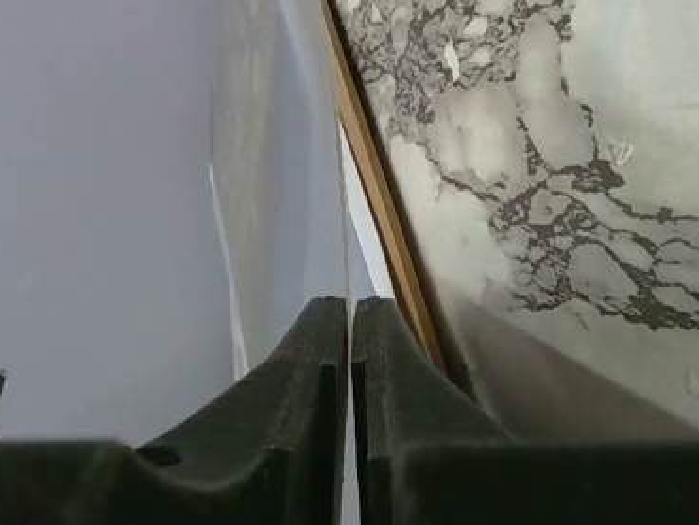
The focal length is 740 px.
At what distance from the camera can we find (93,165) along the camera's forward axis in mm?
625

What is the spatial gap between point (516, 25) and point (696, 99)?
1.68 inches

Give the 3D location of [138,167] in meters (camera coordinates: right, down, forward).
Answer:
(-0.178, -0.082, 0.635)

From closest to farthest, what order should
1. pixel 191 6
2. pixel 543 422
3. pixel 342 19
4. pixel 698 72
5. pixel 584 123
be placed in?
pixel 698 72
pixel 584 123
pixel 543 422
pixel 342 19
pixel 191 6

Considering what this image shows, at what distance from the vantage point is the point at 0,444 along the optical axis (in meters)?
0.036

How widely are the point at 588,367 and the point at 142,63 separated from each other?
1.882 ft

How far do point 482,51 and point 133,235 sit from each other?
566 mm

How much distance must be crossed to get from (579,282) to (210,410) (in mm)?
53

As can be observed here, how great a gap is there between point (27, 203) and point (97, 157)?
0.068 meters

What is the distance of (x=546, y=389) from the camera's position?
117mm

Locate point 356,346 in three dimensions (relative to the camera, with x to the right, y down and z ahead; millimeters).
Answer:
(1, 13, 117)

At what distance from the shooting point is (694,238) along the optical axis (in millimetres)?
81

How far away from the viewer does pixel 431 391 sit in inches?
3.70

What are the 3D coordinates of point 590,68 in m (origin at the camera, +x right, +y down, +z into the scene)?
(0.032, -0.026, 0.096)

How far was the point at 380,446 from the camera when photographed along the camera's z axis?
3.00 inches

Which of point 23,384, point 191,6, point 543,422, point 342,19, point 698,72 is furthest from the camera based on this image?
point 23,384

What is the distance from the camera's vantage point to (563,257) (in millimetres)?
107

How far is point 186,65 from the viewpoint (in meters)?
0.618

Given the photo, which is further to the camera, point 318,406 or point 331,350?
point 331,350

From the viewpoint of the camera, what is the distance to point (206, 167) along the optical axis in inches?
25.53

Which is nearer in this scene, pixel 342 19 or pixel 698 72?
pixel 698 72

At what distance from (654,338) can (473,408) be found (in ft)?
0.079

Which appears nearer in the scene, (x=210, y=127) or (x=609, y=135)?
(x=609, y=135)
